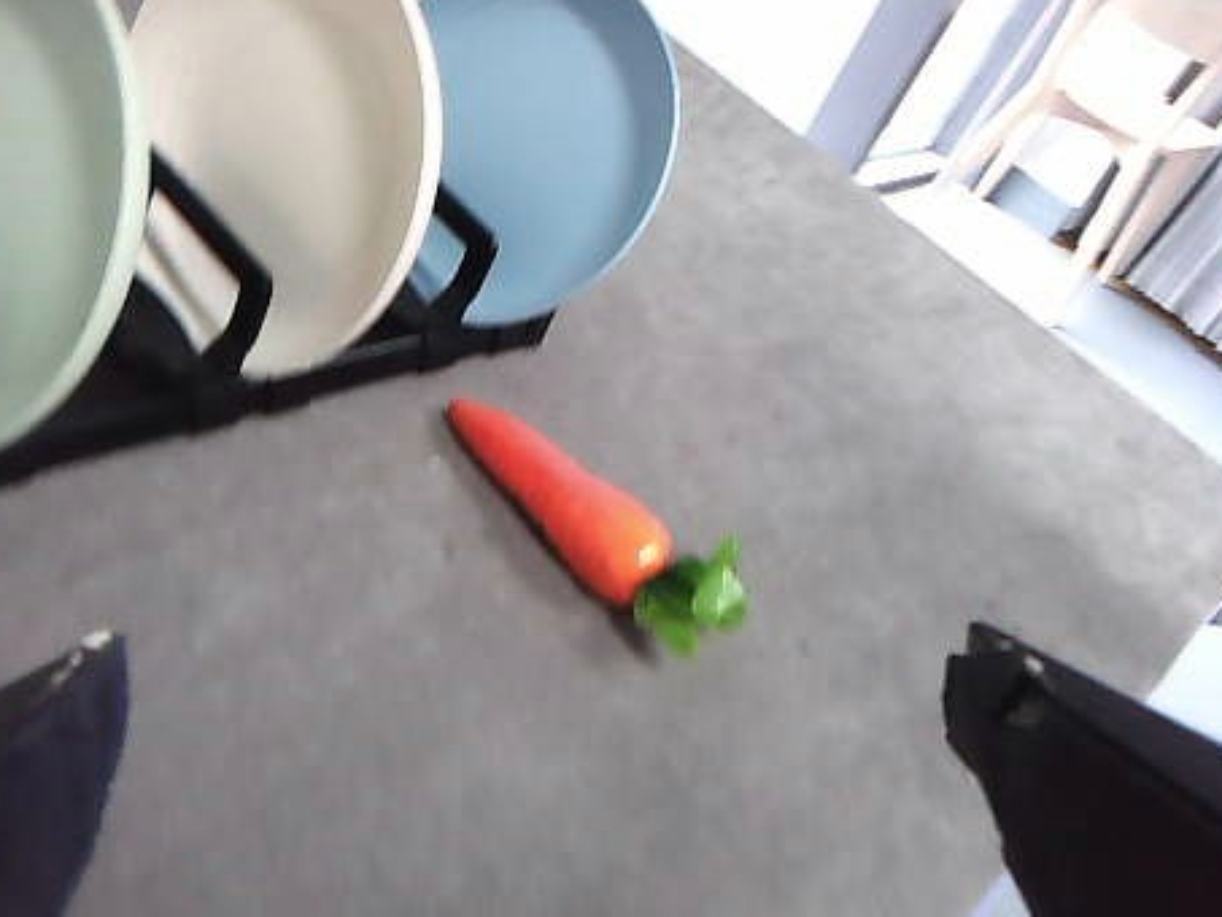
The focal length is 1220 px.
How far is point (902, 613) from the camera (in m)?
0.648
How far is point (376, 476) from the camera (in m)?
0.572
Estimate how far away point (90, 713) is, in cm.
11.8
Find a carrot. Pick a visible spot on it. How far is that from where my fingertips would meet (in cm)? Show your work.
Where the fingertips would meet: pixel (544, 669), depth: about 13.3 cm
Carrot: pixel (608, 535), depth: about 55.4 cm
Forward = object depth - fingertip depth = 55.4 - 13.3 = 42.1 cm
Right of the fingertips: about 2.8 cm
Down from the fingertips: about 2.4 cm
Distance = sqrt(forward^2 + right^2 + down^2) = sqrt(42.1^2 + 2.8^2 + 2.4^2) = 42.3 cm
